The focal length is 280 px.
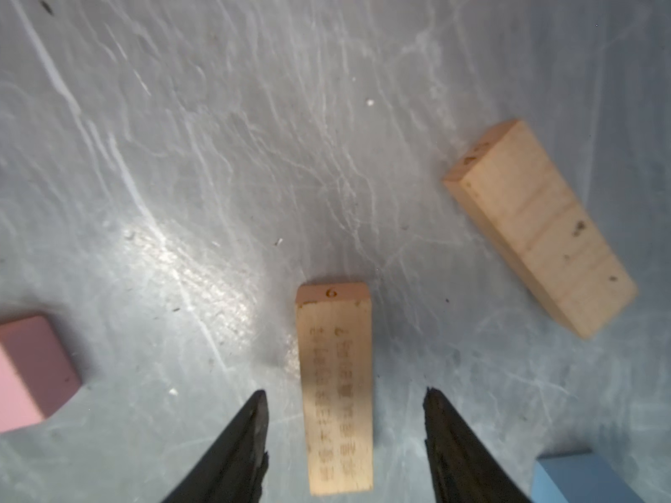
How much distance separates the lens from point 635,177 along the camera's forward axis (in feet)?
0.33

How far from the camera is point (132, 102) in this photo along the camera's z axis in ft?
0.29

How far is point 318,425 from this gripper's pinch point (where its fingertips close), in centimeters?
1.5

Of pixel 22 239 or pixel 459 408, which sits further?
pixel 459 408

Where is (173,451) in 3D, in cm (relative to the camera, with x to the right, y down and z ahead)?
(-6.6, 7.6, 12.0)

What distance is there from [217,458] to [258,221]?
0.06 meters

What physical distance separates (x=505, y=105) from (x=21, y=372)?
175 millimetres

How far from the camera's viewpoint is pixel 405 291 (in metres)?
0.11

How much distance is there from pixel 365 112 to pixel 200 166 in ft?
0.18

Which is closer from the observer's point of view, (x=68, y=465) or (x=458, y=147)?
(x=458, y=147)

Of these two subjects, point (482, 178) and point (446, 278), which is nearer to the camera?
point (482, 178)

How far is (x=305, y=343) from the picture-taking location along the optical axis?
0.308 feet

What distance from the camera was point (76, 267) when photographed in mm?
99

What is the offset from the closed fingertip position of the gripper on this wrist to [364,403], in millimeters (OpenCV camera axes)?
(7, 2, 5)

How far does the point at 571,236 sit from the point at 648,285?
60 mm

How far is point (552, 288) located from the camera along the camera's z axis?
0.301 ft

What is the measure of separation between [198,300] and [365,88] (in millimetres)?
89

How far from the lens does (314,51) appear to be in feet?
0.28

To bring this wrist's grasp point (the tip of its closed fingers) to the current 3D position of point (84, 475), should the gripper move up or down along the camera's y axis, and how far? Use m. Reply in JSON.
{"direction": "down", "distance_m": 0.037}

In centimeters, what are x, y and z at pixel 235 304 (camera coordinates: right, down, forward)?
(-3.6, 1.8, 10.5)

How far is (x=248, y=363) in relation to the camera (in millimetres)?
111

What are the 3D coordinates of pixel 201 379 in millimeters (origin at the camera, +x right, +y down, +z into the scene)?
(-51, 46, 112)

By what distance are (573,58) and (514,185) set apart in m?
0.05

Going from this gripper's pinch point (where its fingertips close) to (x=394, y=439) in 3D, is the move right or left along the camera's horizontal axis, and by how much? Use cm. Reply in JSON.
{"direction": "right", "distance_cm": 2.3}

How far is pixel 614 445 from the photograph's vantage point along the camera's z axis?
13.1 cm
